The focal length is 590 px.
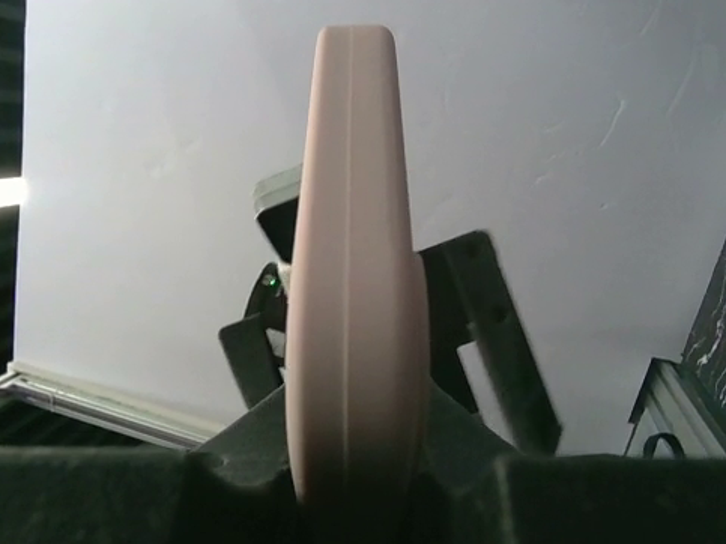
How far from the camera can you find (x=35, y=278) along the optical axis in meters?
0.918

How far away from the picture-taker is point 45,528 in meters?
0.031

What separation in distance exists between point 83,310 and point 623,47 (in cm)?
82.9

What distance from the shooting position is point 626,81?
663 mm

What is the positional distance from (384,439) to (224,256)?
79.8 cm

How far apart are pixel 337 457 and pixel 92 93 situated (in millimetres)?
884

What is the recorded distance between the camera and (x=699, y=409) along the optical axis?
1.953 ft

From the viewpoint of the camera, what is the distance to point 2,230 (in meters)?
2.529

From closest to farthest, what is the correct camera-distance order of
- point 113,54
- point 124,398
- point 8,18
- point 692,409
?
point 692,409 < point 113,54 < point 124,398 < point 8,18

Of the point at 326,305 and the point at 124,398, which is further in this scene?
the point at 124,398

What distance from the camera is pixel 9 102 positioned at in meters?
2.329

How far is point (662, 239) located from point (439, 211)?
26.7 centimetres

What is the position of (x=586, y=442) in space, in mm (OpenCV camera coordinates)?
(300, 228, 782)

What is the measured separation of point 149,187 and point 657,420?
73.0 cm

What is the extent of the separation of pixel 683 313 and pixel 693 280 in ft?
0.145

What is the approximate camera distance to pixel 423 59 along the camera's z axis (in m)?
0.707

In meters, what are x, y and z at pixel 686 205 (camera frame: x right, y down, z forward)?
(0.377, -0.078, 0.679)

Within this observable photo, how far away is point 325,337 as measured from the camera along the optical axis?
61 mm

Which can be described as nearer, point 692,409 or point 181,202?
point 692,409

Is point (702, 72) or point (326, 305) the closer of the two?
point (326, 305)

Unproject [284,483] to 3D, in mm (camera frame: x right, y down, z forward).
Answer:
(-9, 24, 67)

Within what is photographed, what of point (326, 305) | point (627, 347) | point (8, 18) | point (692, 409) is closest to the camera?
point (326, 305)

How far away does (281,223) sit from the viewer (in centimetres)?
28.2
